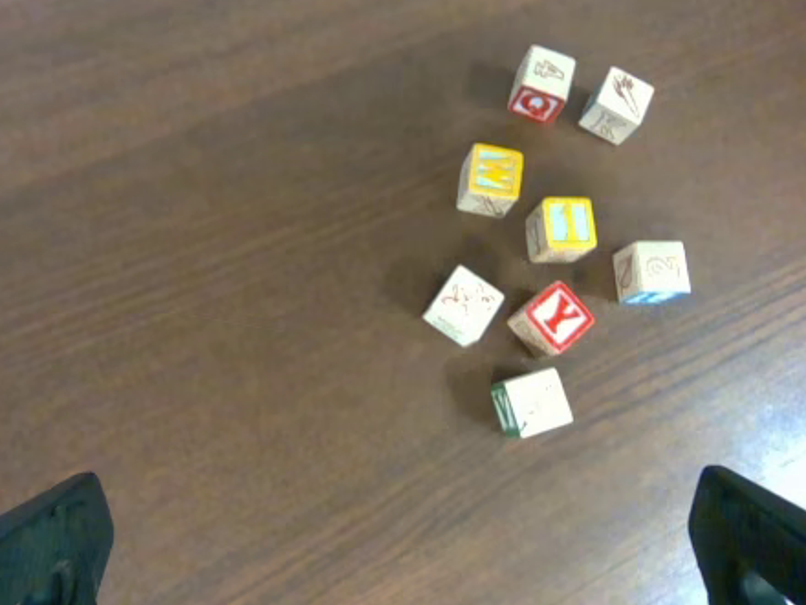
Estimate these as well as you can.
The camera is 34.0 centimetres above the tabletop.
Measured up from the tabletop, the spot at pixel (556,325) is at 3.1 centimetres.
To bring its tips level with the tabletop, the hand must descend 24.0 centimetres.
